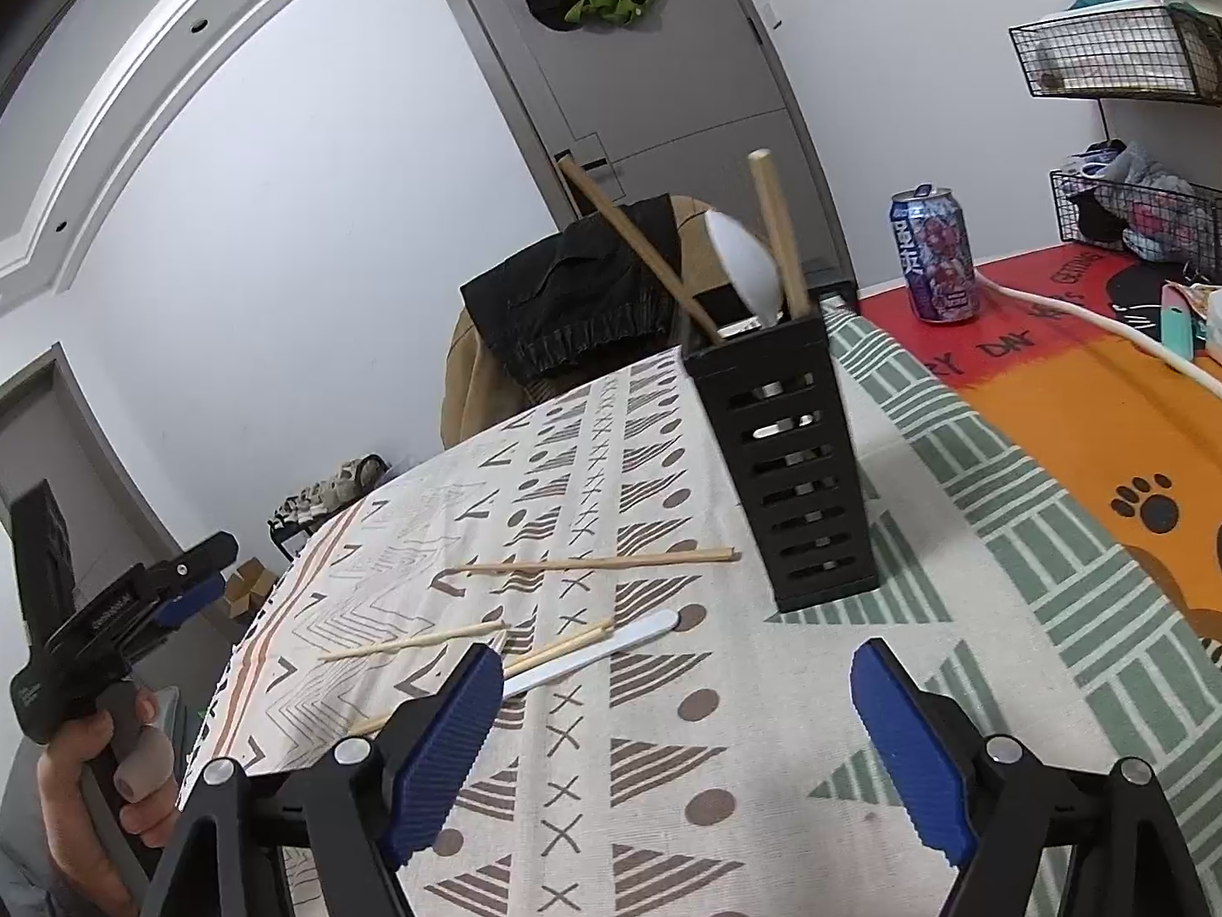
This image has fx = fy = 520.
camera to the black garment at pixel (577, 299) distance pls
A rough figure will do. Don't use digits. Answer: Sixty centimetres
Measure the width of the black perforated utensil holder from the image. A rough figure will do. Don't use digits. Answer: Four centimetres
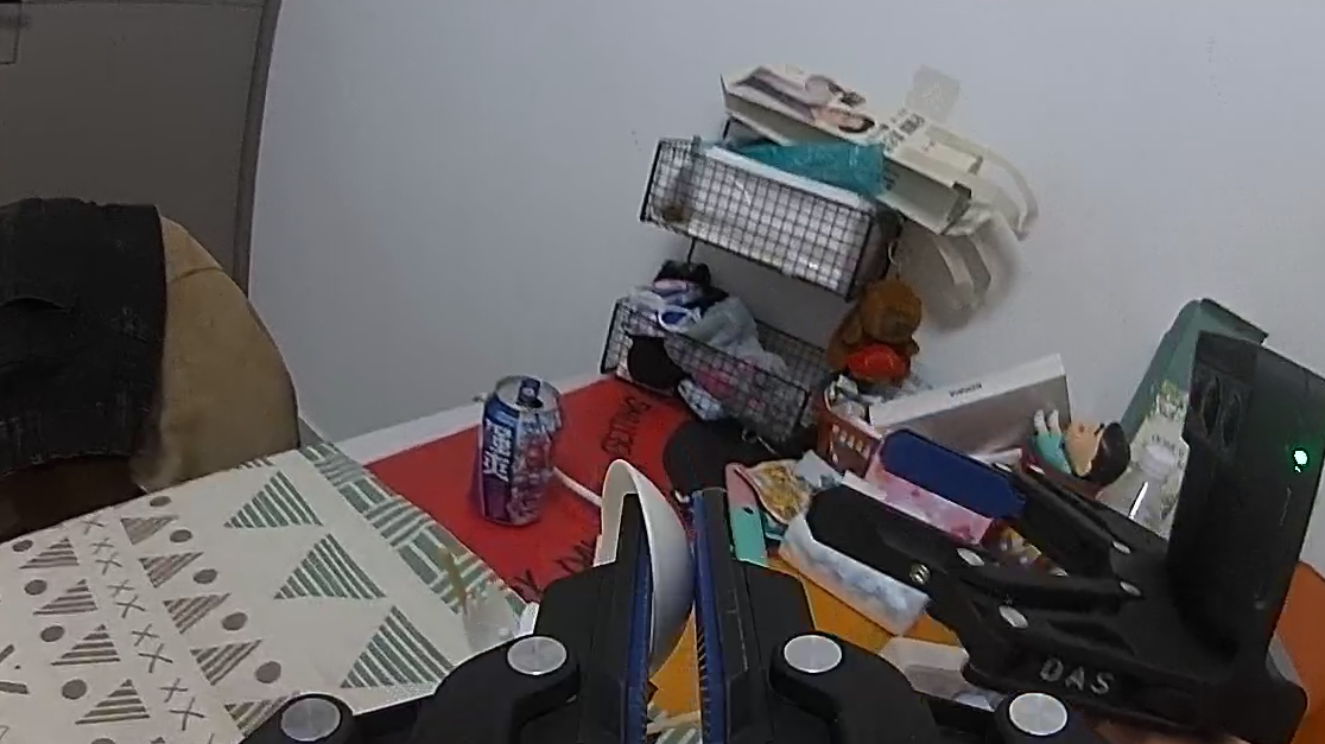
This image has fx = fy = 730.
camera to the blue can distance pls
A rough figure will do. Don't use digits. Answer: Fifty-four centimetres
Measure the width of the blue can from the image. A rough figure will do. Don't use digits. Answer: Six centimetres
